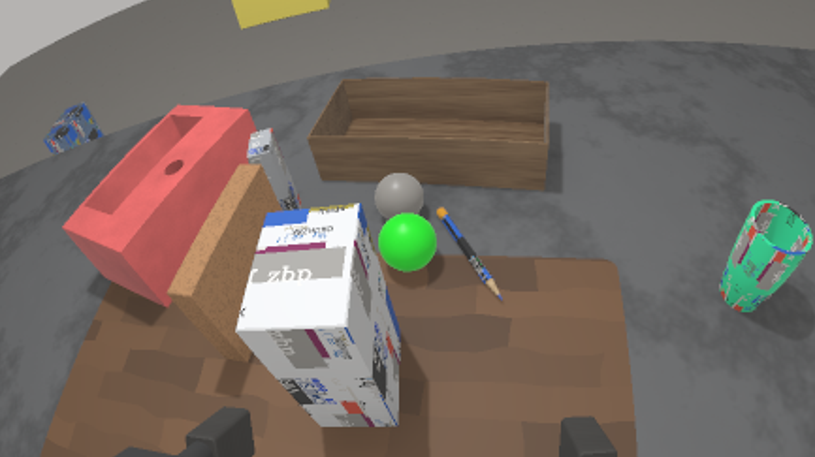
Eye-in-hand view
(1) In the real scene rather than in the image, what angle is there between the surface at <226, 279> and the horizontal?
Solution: Approximately 90°
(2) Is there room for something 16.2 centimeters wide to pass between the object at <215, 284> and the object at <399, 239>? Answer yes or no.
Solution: No
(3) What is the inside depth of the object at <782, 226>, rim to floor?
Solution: Approximately 6.8 centimeters
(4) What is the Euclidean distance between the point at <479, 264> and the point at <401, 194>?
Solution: Approximately 8.0 centimeters
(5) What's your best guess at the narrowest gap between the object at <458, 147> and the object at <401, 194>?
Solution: Approximately 1.9 centimeters
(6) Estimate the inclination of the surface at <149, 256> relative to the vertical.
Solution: Approximately 0°
